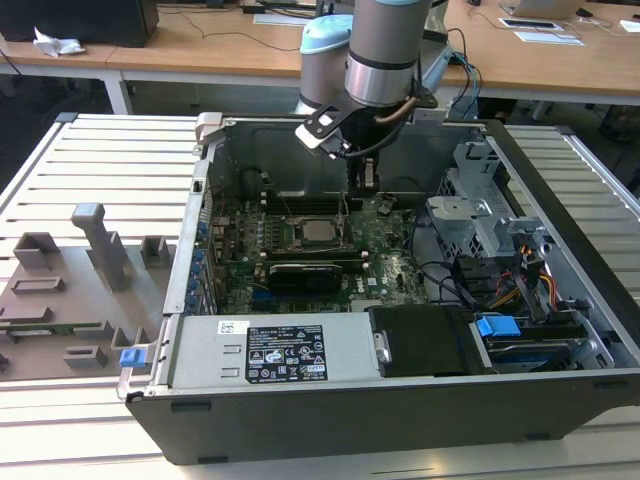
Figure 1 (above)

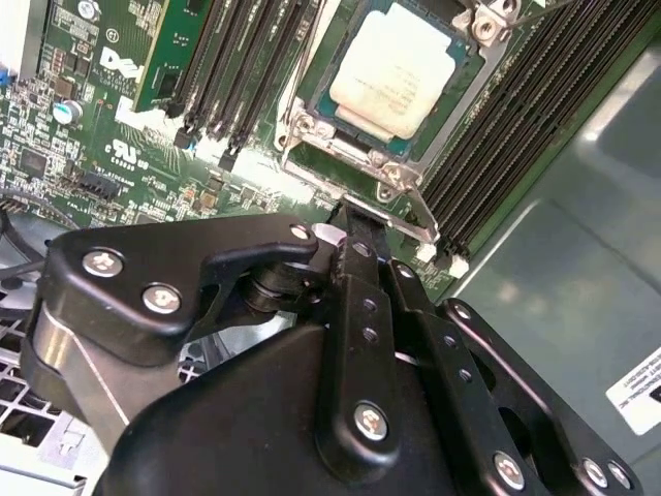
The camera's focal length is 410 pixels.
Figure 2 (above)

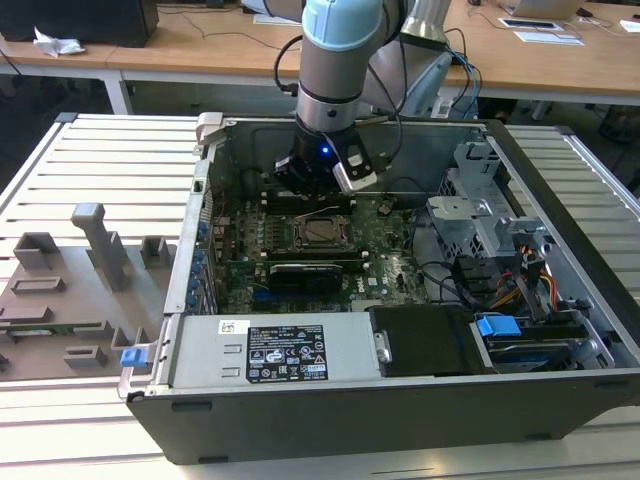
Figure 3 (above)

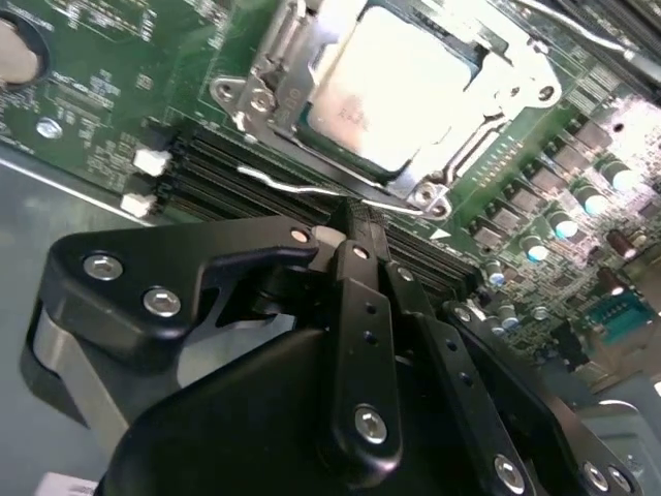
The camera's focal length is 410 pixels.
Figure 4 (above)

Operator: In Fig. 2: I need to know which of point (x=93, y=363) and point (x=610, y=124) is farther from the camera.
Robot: Point (x=610, y=124) is further away.
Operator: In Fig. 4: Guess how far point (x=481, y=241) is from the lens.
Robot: I'd estimate 0.169 metres.
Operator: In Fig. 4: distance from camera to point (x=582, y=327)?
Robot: It's about 0.208 metres away.
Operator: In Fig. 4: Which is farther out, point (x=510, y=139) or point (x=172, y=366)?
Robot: Point (x=510, y=139) is farther.
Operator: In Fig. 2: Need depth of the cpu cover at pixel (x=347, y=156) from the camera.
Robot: About 0.190 metres from the camera.
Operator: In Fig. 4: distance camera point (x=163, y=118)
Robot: Roughly 0.148 metres from the viewpoint.
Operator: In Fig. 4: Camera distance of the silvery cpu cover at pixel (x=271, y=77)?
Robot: Roughly 0.132 metres from the viewpoint.
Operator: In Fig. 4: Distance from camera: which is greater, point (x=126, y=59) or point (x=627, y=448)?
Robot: Farther: point (x=627, y=448)
